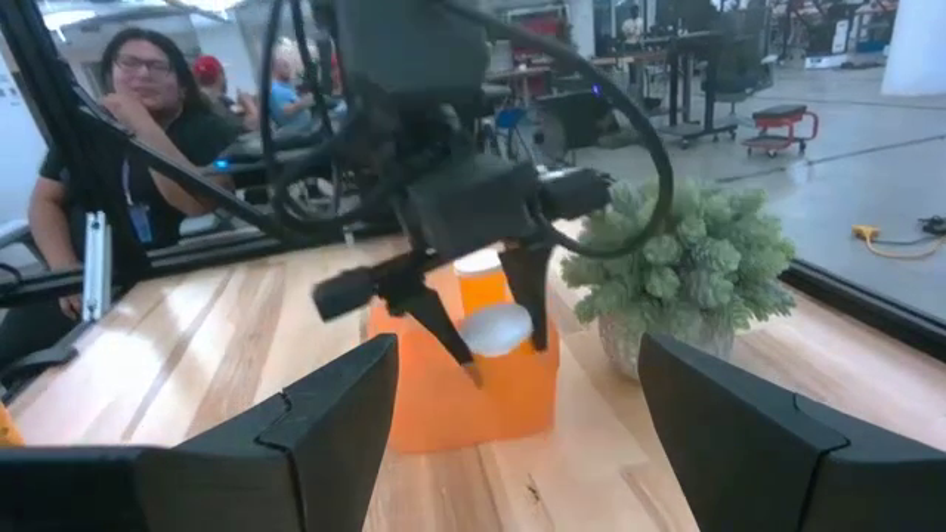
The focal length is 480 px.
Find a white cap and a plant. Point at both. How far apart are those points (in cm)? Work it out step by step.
White cap: at (497, 327), depth ≈ 29.7 cm
Plant: at (695, 282), depth ≈ 28.7 cm
Gap in the image plane ≈ 12.2 cm
Depth gap = 29.7 − 28.7 = 1.0 cm
Total distance = √(gap in the image plane² + depth gap²) = √(12.2² + 1.0²) = 12.2 cm
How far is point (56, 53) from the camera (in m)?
0.583
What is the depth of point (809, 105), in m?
3.826
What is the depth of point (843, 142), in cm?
342.1
